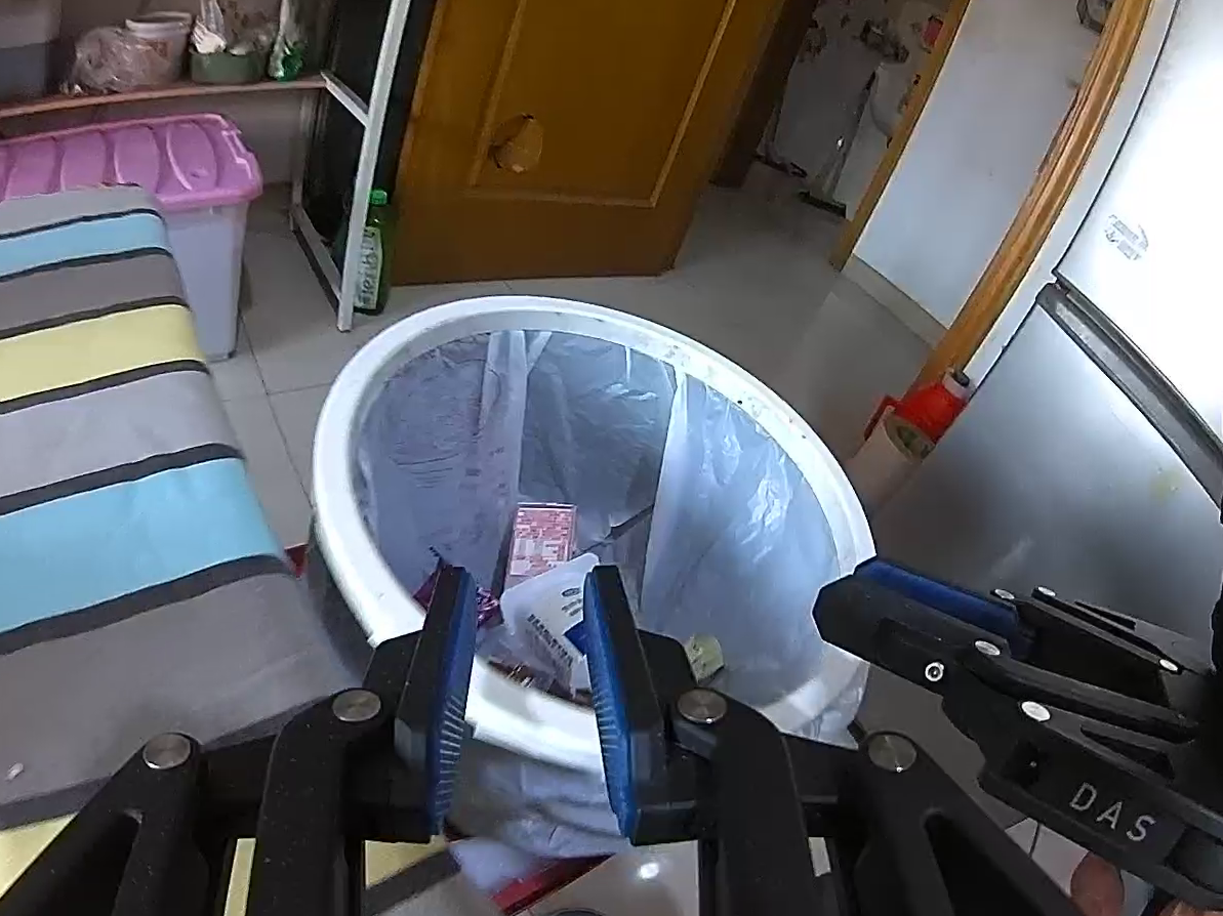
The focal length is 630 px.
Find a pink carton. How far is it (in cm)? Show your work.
Pixel: (543, 540)
Edges: (510, 543), (574, 552)
Apparent size = sqrt((574 - 510)^2 + (552 - 543)^2) = 65 px
Actual size: about 3.7 cm
Distance from the camera = focal length * actual size / apparent size = 630 * 3.7 / 65 = 35.9 cm
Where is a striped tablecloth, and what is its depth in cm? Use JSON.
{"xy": [62, 441], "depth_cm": 18.2}
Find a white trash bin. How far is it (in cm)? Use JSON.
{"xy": [841, 514], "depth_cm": 27.0}
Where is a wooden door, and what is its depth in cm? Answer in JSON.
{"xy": [595, 10], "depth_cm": 101.2}
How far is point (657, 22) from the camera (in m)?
1.085
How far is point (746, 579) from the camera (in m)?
0.308
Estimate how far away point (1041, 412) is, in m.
0.509
